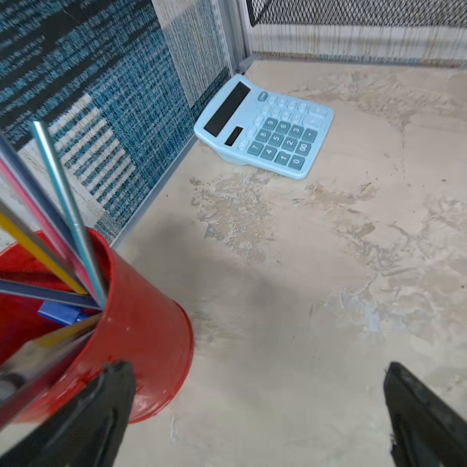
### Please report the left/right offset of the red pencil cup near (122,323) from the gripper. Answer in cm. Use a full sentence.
Centering the tool tip on the red pencil cup near (122,323) calls for a sideways translation of 7.0 cm left.

